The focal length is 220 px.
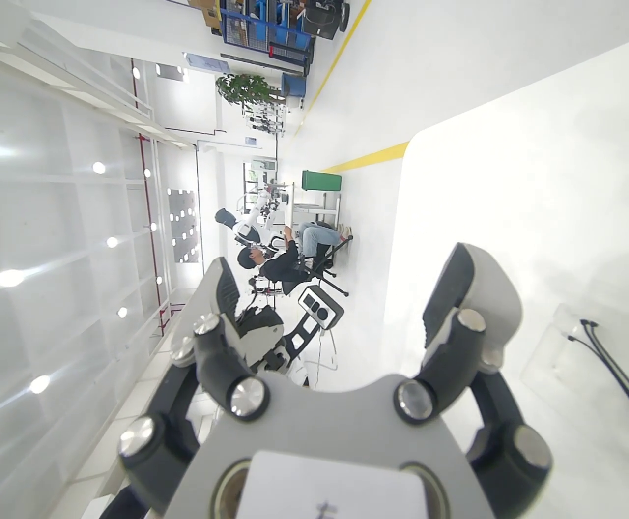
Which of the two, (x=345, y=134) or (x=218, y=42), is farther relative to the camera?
(x=218, y=42)

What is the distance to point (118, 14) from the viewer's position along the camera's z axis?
3158 mm

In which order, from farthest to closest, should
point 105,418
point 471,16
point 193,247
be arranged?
1. point 193,247
2. point 105,418
3. point 471,16

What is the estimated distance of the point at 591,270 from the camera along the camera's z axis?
0.20m

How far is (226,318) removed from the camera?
0.275 ft

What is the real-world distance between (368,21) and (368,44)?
0.781 feet

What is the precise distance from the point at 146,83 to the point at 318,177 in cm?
618.0

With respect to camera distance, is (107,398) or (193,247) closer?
(107,398)

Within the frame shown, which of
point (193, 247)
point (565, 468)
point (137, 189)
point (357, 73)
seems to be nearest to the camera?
point (565, 468)

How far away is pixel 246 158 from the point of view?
6465 mm

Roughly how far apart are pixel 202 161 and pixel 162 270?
126.79 inches

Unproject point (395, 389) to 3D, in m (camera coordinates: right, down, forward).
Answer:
(0.017, 0.041, 0.061)

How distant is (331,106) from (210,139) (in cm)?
468.0

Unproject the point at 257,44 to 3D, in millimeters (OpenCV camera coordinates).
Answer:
(-1287, -3371, 3735)

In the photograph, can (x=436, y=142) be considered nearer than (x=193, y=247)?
Yes

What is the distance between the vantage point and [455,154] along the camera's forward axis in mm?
341

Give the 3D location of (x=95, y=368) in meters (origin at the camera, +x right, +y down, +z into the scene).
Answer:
(-4.310, 2.279, 3.956)

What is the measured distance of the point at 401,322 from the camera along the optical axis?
45.9 centimetres

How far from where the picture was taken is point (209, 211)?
6.51 metres

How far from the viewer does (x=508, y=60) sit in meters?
0.92

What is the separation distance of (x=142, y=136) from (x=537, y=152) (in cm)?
811.7

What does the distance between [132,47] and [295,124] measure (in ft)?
9.96

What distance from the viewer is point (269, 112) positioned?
5.71 metres
